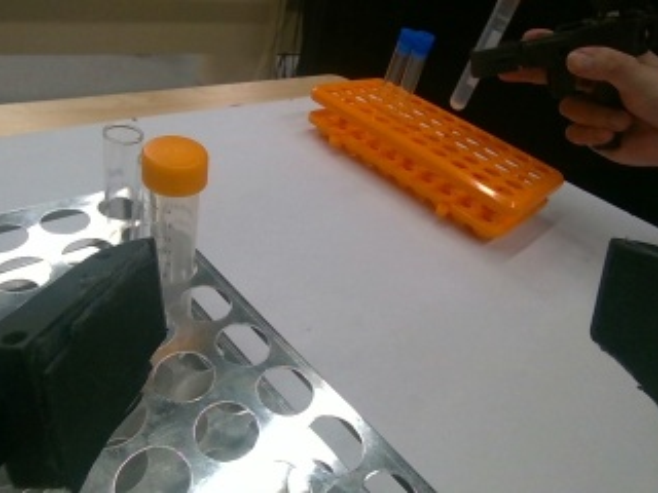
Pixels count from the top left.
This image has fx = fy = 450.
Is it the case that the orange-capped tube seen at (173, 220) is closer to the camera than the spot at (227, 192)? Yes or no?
Yes
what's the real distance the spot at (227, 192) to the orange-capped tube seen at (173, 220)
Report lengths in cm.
21.7 cm
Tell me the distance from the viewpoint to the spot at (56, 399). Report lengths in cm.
6.0 cm
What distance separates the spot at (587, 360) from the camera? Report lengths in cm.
30.1 cm
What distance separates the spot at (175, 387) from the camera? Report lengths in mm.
140 mm
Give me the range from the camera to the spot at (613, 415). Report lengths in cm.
26.7 cm
